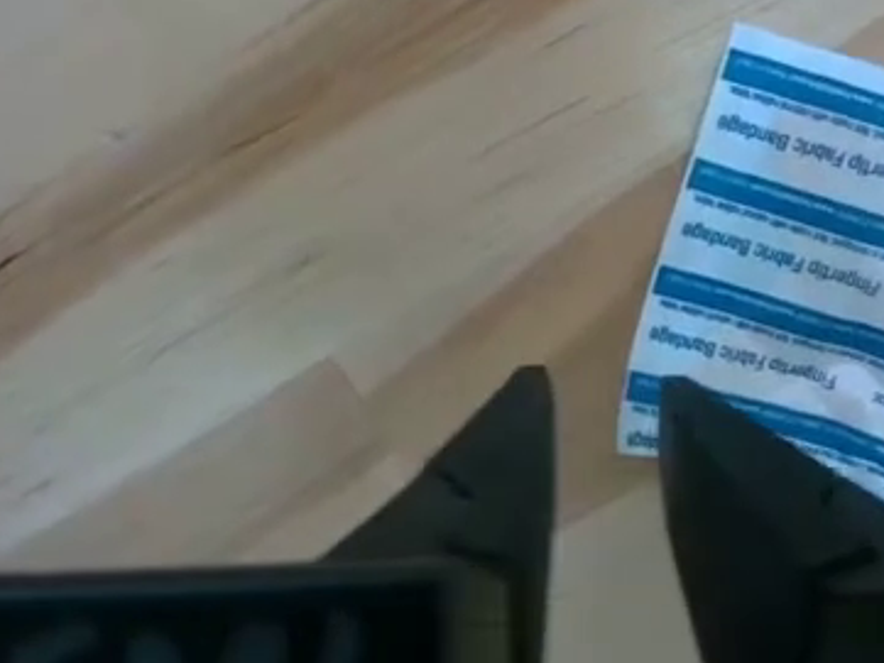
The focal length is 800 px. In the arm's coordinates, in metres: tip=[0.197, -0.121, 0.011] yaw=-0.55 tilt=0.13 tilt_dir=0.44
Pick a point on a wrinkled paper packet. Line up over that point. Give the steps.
Wrinkled paper packet: at (858, 277)
Where the gripper would land: (603, 379)
Error right in the picture ≈ 0.037 m
Error up in the picture ≈ 0.017 m
Picture right, in the arm's axes = (cos(yaw), sin(yaw)) = (cos(-0.55), sin(-0.55)) = (0.853, -0.523)
Picture up, in the arm's axes = (-sin(yaw), cos(yaw)) = (0.523, 0.853)
Move = error right × picture right + error up × picture up = 0.037 × (0.853, -0.523) + 0.017 × (0.523, 0.853) = (0.040, -0.005) m
New position = tip + move = (0.197, -0.121) + (0.040, -0.005) = (0.237, -0.126) m
Distance to move = √(0.040² + (-0.005)²) = 0.040 m
Already lined up (within 0.02 m)? 0.040 ≥ 0.02, so no
